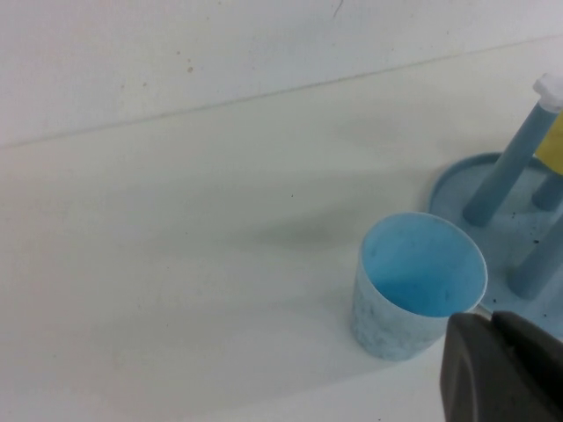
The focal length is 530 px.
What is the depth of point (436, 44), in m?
0.619
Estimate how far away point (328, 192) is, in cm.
49.9
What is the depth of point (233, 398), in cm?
36.8
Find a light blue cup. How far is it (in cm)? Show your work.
Pixel: (418, 281)
Endpoints: (352, 329), (463, 232)
Span in the image = √((463 − 352)² + (329 − 232)²) = 147 px
Real span ≈ 10.8 cm
Distance = focal length × real span ÷ span in the image = 530 × 10.8 ÷ 147 = 38.9 cm
